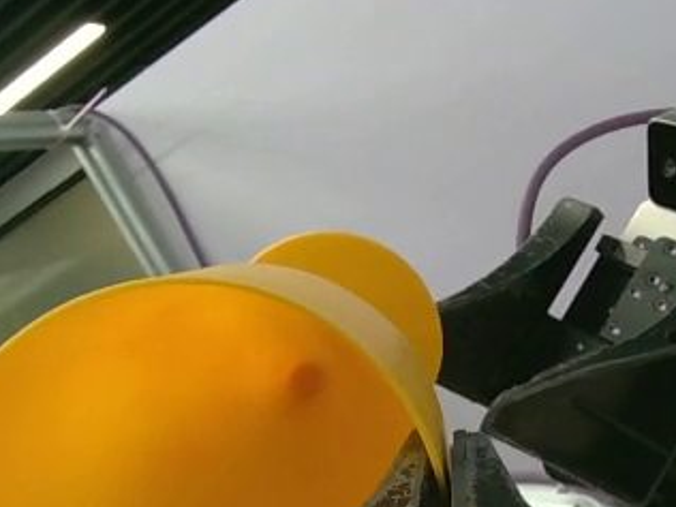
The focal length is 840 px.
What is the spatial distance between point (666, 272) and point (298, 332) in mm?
211

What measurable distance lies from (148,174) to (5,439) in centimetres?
93.1

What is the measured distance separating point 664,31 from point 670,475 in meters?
0.51

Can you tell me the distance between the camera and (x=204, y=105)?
1.00m

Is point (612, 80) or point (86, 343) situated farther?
point (612, 80)

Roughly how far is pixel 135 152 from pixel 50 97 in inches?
127.93

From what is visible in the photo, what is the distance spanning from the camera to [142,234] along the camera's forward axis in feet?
3.39

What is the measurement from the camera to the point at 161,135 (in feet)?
3.38

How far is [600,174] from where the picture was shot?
81.3 cm

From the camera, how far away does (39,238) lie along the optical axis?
168.47 inches

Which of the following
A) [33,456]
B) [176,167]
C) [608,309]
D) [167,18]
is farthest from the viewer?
[167,18]

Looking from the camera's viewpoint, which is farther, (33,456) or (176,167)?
(176,167)

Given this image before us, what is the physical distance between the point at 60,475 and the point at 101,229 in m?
4.13

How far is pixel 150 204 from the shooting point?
105.2 centimetres

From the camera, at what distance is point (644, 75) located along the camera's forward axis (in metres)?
0.78

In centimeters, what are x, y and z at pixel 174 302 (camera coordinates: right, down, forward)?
(-2.9, 0.9, 15.6)

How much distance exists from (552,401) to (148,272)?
0.83 meters

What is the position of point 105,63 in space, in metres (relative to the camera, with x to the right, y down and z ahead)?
(-1.018, -0.842, 4.050)

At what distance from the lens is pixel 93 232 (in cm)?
416.8

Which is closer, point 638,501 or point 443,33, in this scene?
point 638,501

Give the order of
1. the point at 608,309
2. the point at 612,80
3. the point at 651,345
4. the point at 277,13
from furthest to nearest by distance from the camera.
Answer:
1. the point at 277,13
2. the point at 612,80
3. the point at 608,309
4. the point at 651,345

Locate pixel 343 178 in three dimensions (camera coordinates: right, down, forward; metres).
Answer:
(0.008, -0.080, 0.937)

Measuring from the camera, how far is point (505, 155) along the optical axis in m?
0.85
